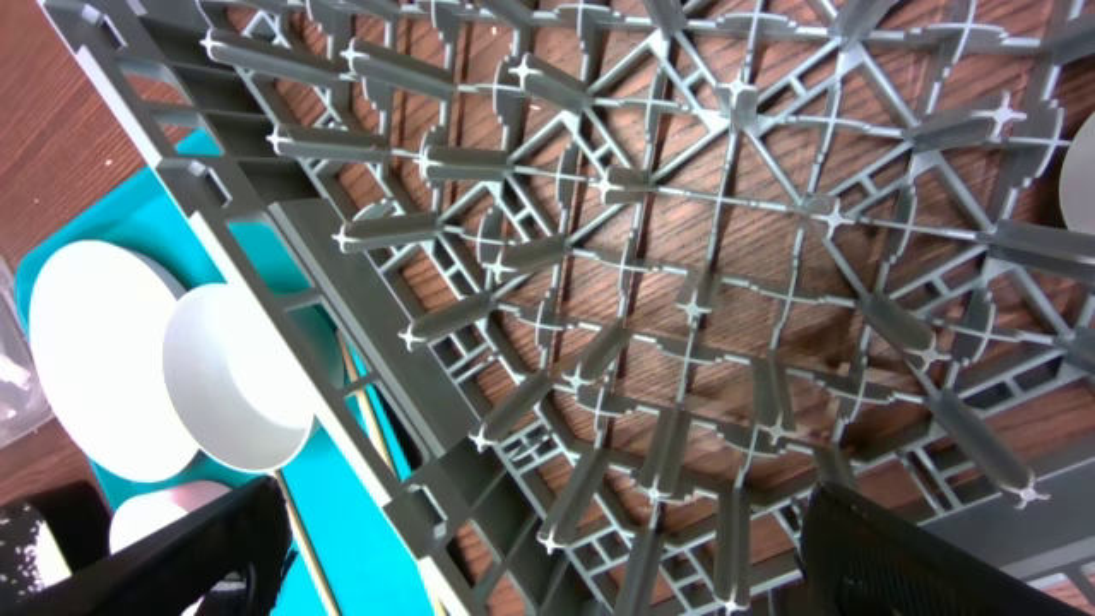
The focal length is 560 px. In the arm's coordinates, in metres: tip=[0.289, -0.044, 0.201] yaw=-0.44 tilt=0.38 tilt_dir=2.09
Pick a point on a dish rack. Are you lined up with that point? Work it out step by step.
Dish rack: at (686, 257)
Going straight down, the gripper lands at: (667, 293)
Gap right in the picture ≈ 0.009 m
Gap up in the picture ≈ 0.019 m
Picture right, in the arm's axes = (cos(yaw), sin(yaw)) = (cos(-0.44), sin(-0.44)) = (0.905, -0.426)
Picture up, in the arm's axes = (-sin(yaw), cos(yaw)) = (0.426, 0.905)
Move = gap right × picture right + gap up × picture up = 0.009 × (0.905, -0.426) + 0.019 × (0.426, 0.905) = (0.016, 0.013) m
Target = tip + move = (0.289, -0.044) + (0.016, 0.013) = (0.305, -0.031) m
Length of the move = √(0.016² + 0.013²) = 0.021 m
Lined up (within 0.02 m)? 0.021 ≥ 0.02, so no
